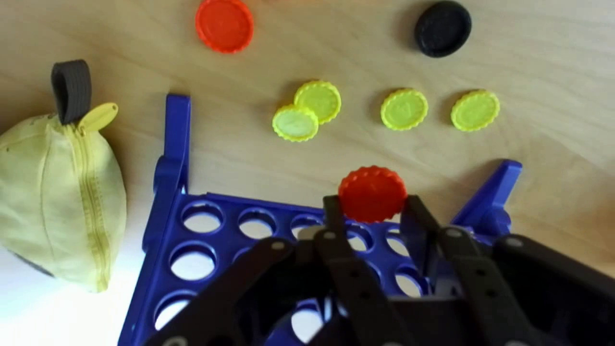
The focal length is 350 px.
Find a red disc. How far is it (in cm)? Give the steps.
Pixel: (373, 194)
Edge pixels: (339, 199), (405, 188)
Size in pixels = √((405 − 339)² + (199 − 188)²) = 67 px
Actual size ≈ 3.1 cm
Distance = focal length × actual size ÷ size in pixels = 350 × 3.1 ÷ 67 = 16.2 cm
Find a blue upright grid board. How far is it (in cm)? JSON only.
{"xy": [166, 206], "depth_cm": 22.7}
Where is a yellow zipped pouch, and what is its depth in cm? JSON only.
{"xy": [62, 202], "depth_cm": 24.8}
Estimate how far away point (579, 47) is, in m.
0.225
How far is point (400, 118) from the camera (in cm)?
25.3
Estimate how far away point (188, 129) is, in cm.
24.8
